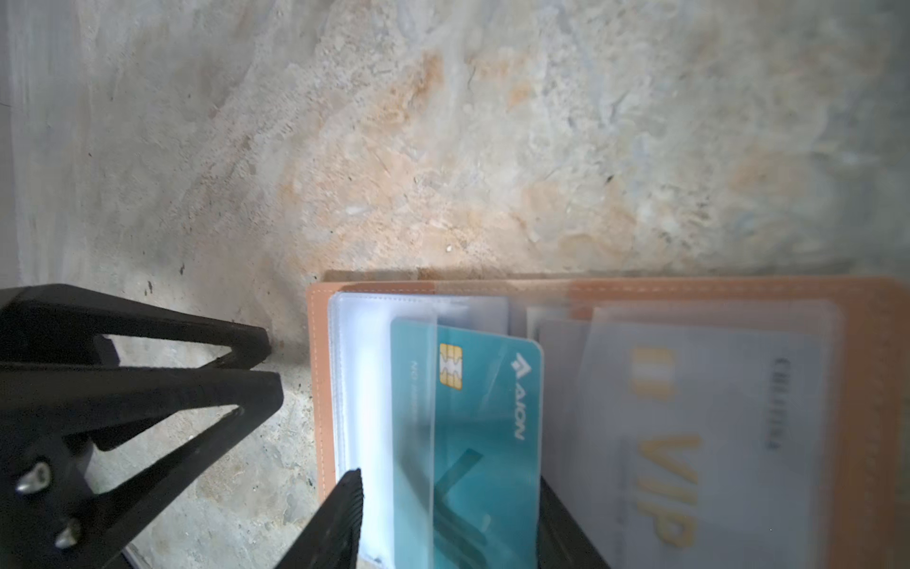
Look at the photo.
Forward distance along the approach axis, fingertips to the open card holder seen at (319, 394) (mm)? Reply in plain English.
Along where the gripper points, the separation between its tips and the open card holder seen at (319, 394) is 50 millimetres.
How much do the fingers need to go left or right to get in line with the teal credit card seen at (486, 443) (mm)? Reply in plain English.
The arm's lateral step to align the jaws with the teal credit card seen at (486, 443) is 11 millimetres right.
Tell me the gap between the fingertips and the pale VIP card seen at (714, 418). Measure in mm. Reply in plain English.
Distance from the claw tips to the pale VIP card seen at (714, 418) is estimated at 71 millimetres.
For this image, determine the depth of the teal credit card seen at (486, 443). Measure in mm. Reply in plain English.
Relative to the camera, the teal credit card seen at (486, 443) sits at a depth of 80 millimetres.
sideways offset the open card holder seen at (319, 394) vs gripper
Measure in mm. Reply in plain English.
The left-right offset of the open card holder seen at (319, 394) with respect to the end effector is 56 millimetres left.
